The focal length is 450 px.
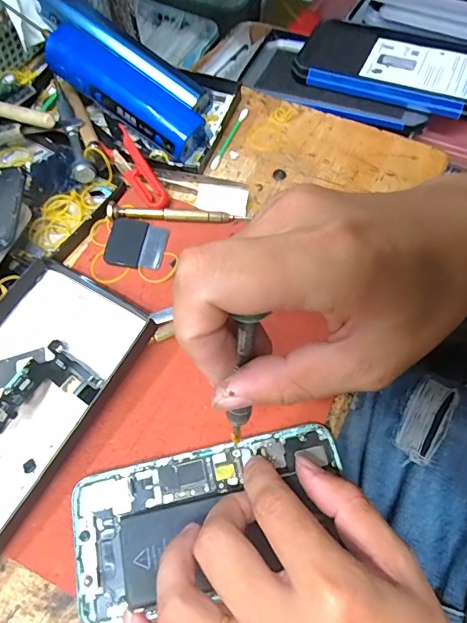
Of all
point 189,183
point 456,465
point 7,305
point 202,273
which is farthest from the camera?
point 456,465

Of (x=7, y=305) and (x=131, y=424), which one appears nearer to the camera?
(x=131, y=424)

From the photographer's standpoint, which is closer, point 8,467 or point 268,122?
point 8,467

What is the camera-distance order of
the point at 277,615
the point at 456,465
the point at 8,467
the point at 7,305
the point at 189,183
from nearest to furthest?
the point at 277,615
the point at 8,467
the point at 7,305
the point at 189,183
the point at 456,465

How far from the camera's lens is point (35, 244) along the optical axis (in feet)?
1.060

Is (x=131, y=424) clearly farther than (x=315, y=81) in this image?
No

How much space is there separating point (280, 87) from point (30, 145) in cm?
23.0

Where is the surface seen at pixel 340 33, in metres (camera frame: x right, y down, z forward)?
(0.105, -0.272, 0.434)

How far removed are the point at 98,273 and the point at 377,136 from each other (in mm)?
256

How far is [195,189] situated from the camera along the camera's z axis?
35.0cm

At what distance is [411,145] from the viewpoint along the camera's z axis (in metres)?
0.371

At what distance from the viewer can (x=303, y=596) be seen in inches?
6.69

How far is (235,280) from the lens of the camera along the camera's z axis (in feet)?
0.439

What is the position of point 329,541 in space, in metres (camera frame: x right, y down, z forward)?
(0.040, 0.095, 0.184)

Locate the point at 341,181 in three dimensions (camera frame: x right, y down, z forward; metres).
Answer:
(0.086, -0.103, 0.354)

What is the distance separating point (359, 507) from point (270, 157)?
27.3 cm

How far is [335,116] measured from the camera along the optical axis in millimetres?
384

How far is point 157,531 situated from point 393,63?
0.431 m

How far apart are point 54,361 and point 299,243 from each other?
18.7cm

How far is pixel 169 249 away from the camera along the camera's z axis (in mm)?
326

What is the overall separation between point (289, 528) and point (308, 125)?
1.051 feet

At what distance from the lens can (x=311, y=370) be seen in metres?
0.170

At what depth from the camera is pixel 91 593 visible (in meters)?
0.227
